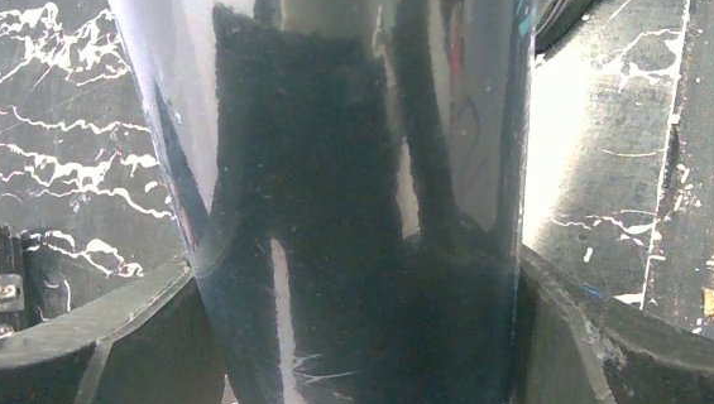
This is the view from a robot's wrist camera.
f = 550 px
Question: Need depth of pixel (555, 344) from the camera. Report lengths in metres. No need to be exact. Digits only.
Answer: 0.10

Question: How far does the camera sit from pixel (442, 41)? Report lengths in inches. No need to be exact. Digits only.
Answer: 3

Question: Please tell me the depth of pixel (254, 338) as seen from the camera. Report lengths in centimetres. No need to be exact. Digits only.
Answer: 9

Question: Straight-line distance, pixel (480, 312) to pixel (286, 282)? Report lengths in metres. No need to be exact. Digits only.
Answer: 0.04

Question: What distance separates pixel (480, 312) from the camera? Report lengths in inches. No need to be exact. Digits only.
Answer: 4

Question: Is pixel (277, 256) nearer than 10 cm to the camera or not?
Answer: yes

